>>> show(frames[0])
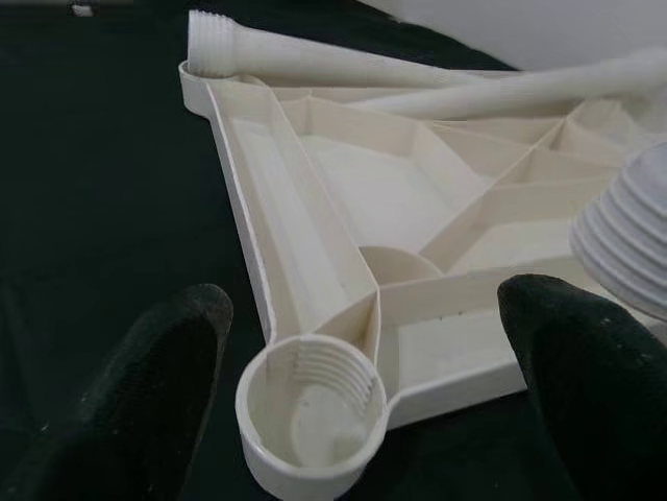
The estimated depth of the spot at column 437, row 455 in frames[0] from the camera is 7 inches.
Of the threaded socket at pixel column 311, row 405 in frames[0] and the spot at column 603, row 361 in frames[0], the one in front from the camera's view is the spot at column 603, row 361 in frames[0].
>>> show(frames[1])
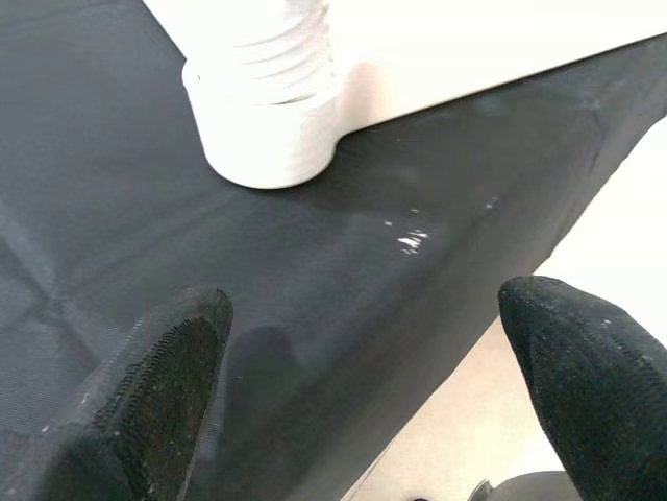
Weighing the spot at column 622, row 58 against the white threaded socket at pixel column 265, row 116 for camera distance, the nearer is the white threaded socket at pixel column 265, row 116.
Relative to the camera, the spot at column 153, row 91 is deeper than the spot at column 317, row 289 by 2 inches.
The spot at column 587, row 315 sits 3 inches from the camera.
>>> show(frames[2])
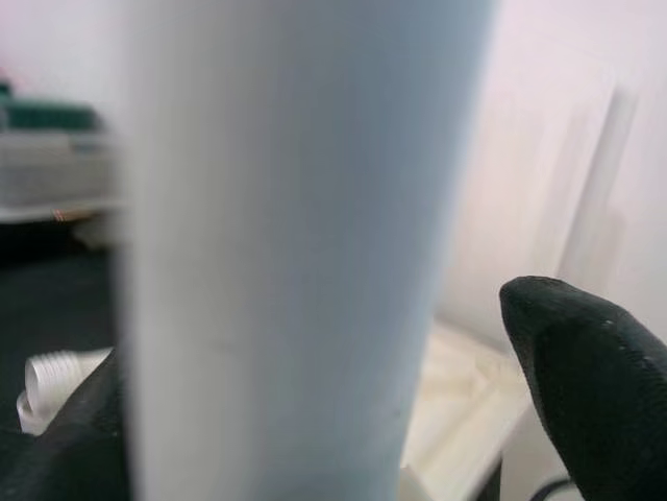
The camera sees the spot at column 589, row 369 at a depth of 3 inches.
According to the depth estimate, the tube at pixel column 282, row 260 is 3 inches from the camera.
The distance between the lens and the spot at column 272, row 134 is 3 inches.
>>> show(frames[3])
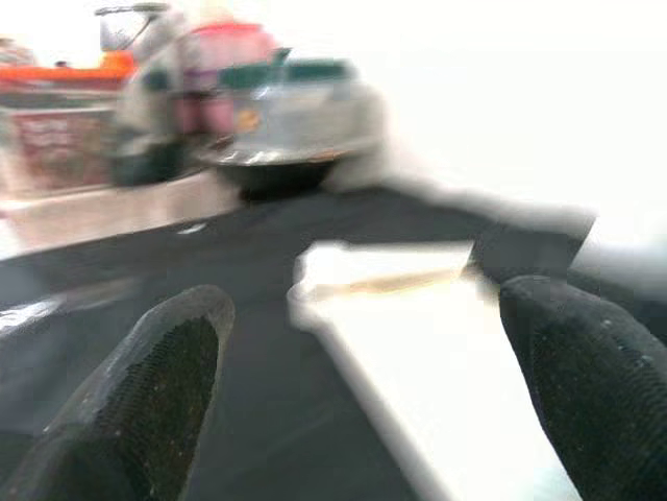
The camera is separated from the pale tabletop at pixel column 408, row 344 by 16 inches.
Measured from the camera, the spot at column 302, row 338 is 18 inches away.
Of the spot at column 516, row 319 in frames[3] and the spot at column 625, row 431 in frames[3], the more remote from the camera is the spot at column 516, row 319 in frames[3].
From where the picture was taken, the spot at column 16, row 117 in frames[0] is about 13 inches away.
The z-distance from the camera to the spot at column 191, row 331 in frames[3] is 3 inches.
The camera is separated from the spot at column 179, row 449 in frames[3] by 3 inches.
